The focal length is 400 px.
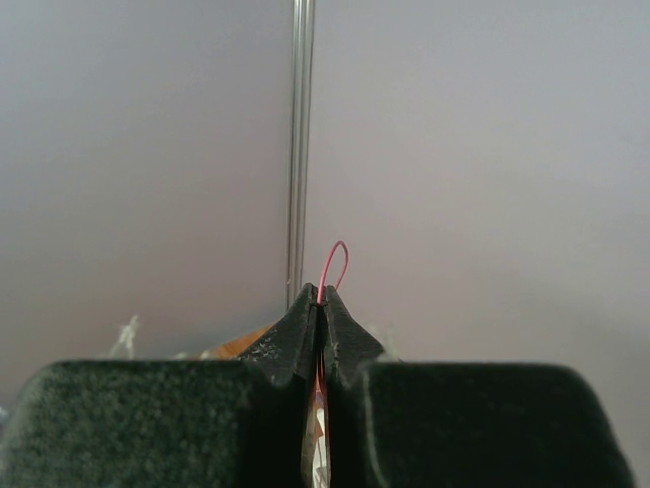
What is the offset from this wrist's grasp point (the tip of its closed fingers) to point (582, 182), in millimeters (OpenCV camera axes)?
(323, -91, 326)

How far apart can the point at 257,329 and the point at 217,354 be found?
0.540 feet

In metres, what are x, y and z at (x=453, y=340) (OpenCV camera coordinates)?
(0.232, 0.174, 0.696)

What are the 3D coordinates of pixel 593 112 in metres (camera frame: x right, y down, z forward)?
(0.313, -0.149, 0.451)

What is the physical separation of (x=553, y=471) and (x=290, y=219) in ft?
3.240

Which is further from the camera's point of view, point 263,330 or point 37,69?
point 263,330

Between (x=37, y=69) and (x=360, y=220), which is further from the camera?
(x=360, y=220)

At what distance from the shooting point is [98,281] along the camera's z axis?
77.3 cm

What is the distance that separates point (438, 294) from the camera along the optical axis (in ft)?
2.296

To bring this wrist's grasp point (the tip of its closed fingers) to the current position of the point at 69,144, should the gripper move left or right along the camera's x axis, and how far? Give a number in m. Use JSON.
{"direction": "left", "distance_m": 0.419}

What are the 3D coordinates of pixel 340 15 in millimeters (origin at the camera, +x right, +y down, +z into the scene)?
(36, -431, 749)

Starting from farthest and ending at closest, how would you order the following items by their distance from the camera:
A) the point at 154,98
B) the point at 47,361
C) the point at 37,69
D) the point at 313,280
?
the point at 313,280
the point at 47,361
the point at 154,98
the point at 37,69

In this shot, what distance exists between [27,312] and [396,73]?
31.05 inches

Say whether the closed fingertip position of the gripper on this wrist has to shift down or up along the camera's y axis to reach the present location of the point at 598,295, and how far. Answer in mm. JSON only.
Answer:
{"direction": "down", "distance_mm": 48}

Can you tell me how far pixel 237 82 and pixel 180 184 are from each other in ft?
0.770

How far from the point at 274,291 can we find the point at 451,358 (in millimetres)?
520

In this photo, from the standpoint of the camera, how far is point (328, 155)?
872 mm

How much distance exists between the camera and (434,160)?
0.646 m

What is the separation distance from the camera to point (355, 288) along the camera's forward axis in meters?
0.895

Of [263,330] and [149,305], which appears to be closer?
[149,305]

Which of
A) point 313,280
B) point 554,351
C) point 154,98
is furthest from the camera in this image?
point 313,280

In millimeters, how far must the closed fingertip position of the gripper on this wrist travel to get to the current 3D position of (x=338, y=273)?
799

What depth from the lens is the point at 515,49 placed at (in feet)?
1.660

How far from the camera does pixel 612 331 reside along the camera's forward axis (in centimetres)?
48.6

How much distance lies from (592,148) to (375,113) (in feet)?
1.215

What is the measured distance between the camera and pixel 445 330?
70.6cm

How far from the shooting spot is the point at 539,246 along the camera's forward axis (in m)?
0.534
